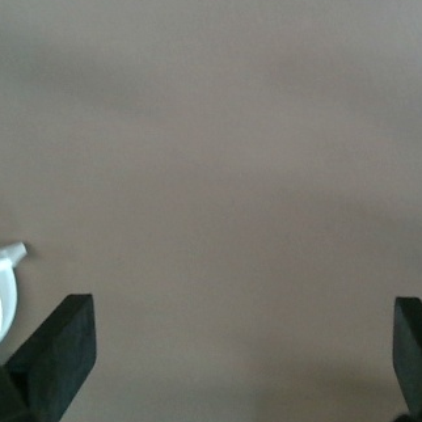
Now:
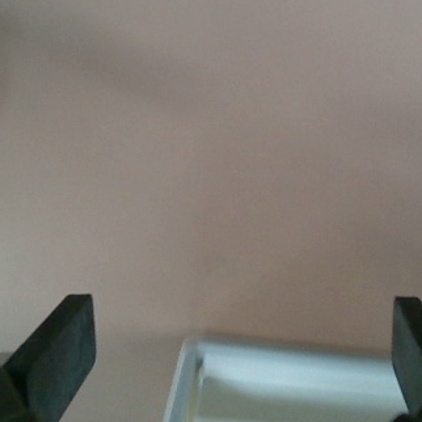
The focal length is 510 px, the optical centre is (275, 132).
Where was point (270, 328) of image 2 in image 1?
out of view
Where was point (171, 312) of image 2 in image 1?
out of view
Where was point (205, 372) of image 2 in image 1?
out of view
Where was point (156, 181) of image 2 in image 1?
[213, 369]
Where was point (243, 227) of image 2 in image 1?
[297, 397]
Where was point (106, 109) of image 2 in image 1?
[162, 313]
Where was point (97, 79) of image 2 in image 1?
[152, 289]
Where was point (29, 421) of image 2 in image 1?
on the gripper
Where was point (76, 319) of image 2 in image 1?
on the gripper
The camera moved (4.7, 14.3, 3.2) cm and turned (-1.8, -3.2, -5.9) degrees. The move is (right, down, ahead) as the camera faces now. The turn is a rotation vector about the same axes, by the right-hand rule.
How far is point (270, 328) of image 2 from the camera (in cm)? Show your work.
Match in image 1: out of view, so can't triangulate
Depth by eye ≈ 45.1 cm
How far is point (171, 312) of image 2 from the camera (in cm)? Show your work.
Match in image 1: out of view, so can't triangulate
Depth by eye ≈ 44.9 cm
